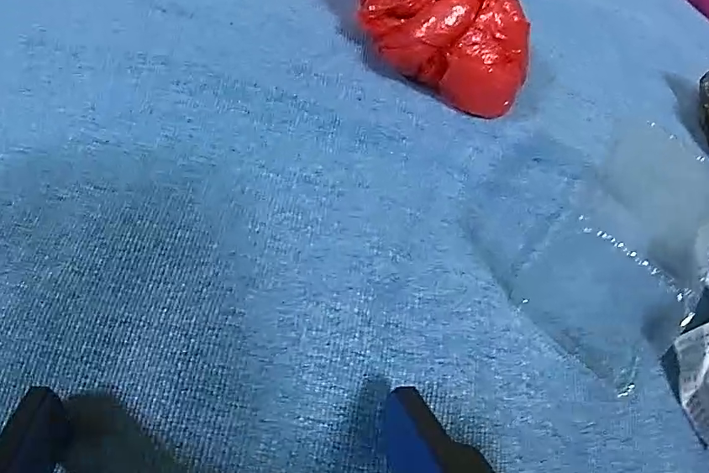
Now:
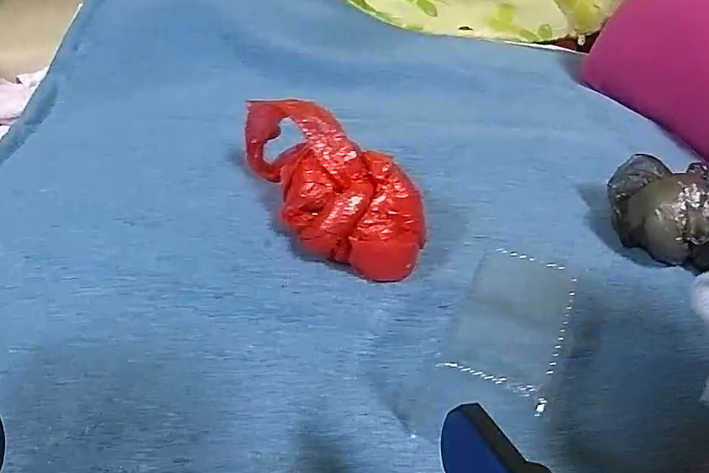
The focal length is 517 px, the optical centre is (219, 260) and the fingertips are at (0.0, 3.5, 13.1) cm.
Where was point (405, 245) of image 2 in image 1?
[507, 78]
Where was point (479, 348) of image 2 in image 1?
[620, 217]
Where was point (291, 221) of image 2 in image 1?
[371, 24]
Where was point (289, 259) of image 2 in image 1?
[361, 70]
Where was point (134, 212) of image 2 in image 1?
[165, 0]
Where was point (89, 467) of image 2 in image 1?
[99, 316]
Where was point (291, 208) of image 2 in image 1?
[372, 9]
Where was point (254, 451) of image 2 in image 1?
[327, 307]
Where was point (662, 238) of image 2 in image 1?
out of view
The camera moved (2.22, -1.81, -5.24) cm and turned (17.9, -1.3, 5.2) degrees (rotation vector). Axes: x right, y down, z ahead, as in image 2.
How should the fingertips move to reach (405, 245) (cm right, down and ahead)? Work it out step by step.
In image 1: (507, 78)
Lens distortion: too large to triangulate
Depth ≈ 23.0 cm
Right of the camera ≈ 8.7 cm
Down from the camera ≈ -0.7 cm
Offset = (right, down, depth) − fingertips = (8.7, -0.7, 23.0) − (0.0, 3.5, 13.1) = (8.7, -4.2, 9.9) cm
Is that point where the fingertips would close? no
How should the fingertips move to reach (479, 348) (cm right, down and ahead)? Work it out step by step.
In image 1: (620, 217)
Lens distortion: too large to triangulate
Depth ≈ 15.9 cm
Right of the camera ≈ 8.9 cm
Down from the camera ≈ 3.0 cm
Offset = (right, down, depth) − fingertips = (8.9, 3.0, 15.9) − (0.0, 3.5, 13.1) = (8.9, -0.5, 2.8) cm
Is that point where the fingertips would close? no
